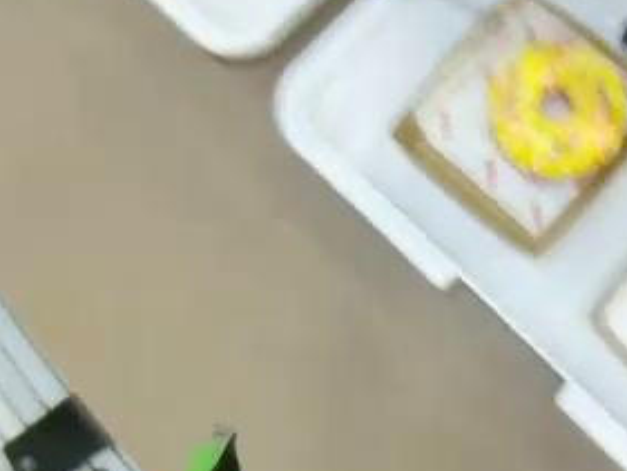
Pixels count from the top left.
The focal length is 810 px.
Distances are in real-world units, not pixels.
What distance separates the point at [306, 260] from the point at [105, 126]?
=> 19.4 cm
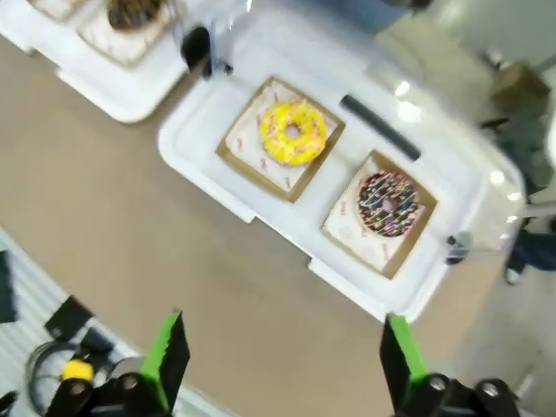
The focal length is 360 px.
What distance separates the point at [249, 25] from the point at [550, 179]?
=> 126.0 cm
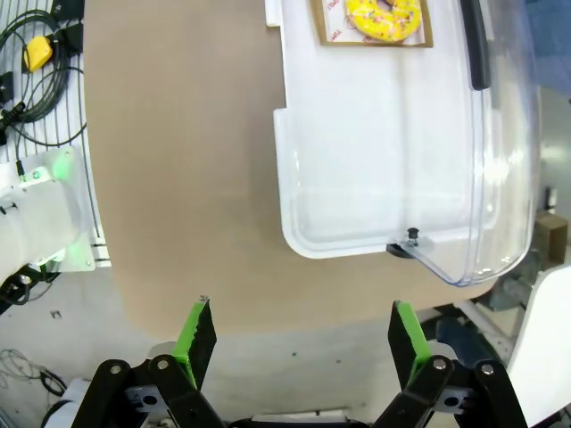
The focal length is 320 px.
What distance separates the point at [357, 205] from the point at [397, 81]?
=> 16.4 cm
